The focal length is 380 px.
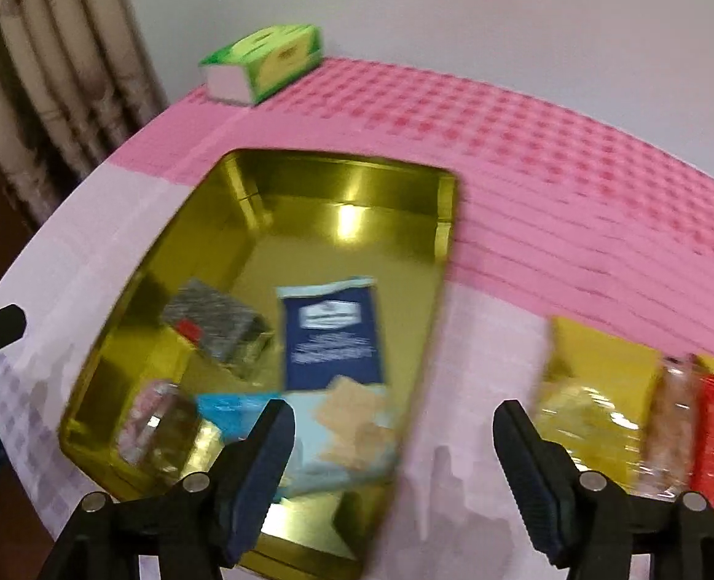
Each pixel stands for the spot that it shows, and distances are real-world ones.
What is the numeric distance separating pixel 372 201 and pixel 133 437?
0.22 meters

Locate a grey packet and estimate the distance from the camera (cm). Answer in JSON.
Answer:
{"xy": [214, 322], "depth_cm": 20.2}

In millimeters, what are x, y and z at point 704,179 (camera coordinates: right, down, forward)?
(392, -137, 282)

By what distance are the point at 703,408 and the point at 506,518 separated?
0.437 ft

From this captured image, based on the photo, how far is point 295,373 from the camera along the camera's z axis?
0.19 metres

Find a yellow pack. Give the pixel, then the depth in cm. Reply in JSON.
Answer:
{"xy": [598, 402], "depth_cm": 16.0}

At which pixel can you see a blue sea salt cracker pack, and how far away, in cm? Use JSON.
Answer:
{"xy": [333, 346], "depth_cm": 19.7}

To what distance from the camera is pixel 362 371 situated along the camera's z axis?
7.42 inches

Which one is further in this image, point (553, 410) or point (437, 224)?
point (437, 224)

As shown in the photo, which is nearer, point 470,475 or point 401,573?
point 401,573

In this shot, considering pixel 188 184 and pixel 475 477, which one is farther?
pixel 188 184

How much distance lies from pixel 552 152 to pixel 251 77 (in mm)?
331

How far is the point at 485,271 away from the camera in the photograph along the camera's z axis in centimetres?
23.8

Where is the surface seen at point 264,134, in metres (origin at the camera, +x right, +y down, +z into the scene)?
(-0.098, -0.161, 0.361)

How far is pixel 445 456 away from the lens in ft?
0.58

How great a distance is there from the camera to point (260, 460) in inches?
3.34

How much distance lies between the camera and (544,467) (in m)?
0.07

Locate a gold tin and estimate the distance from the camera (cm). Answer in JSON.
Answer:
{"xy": [333, 162], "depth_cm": 24.7}

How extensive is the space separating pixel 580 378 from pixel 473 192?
168mm

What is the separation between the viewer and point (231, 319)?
0.664ft

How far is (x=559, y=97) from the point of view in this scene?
355 mm
